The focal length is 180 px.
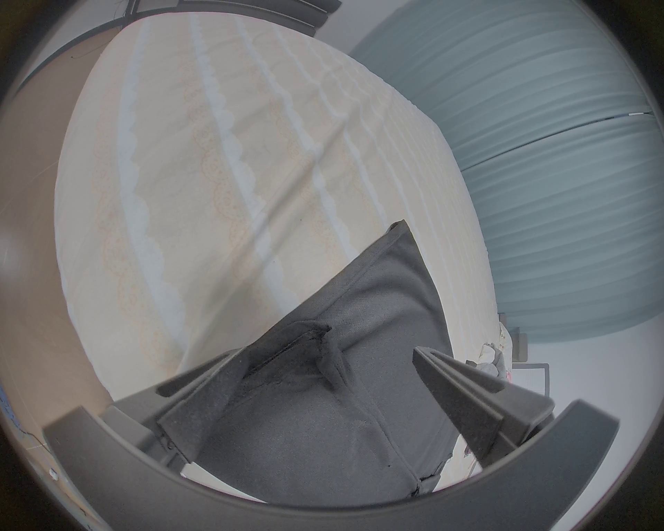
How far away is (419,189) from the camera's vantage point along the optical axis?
0.315 m

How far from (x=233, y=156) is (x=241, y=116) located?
47 mm

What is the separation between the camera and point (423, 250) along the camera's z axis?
0.893 ft

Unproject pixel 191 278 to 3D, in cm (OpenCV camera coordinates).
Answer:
(-8.3, 0.8, 8.9)

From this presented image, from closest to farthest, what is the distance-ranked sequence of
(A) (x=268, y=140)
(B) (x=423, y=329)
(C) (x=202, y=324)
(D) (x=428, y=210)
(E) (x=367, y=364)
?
(C) (x=202, y=324) → (A) (x=268, y=140) → (E) (x=367, y=364) → (B) (x=423, y=329) → (D) (x=428, y=210)

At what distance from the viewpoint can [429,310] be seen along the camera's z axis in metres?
0.245

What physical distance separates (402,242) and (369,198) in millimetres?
67

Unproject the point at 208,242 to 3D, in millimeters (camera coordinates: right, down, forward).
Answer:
(-77, -14, 98)

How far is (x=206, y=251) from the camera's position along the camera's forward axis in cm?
9.7

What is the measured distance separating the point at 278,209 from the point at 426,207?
0.306 m

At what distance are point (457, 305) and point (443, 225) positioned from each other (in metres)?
0.186

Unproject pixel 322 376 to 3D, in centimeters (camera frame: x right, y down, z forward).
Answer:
(-0.7, 8.6, 12.6)

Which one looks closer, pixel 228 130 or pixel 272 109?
pixel 228 130

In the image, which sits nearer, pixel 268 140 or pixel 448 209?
pixel 268 140

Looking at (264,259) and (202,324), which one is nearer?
(202,324)

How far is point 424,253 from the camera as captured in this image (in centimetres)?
27.5

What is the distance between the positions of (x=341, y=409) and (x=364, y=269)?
0.130m

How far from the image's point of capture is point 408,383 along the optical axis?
0.633ft

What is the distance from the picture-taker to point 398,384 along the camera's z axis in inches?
7.08

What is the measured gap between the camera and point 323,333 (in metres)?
0.131

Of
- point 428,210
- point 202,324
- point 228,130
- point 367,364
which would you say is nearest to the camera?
point 202,324

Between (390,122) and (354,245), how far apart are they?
1.144 feet
